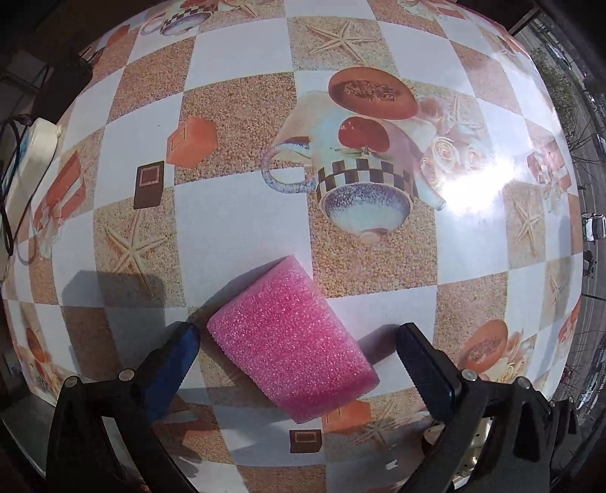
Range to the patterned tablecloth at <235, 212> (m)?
About 0.104 m.
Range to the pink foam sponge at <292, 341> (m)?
About 0.086 m.
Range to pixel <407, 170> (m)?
About 0.103 m.
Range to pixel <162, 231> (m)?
About 0.104 m.
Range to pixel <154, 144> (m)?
About 0.101 m.
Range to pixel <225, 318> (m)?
About 0.086 m.
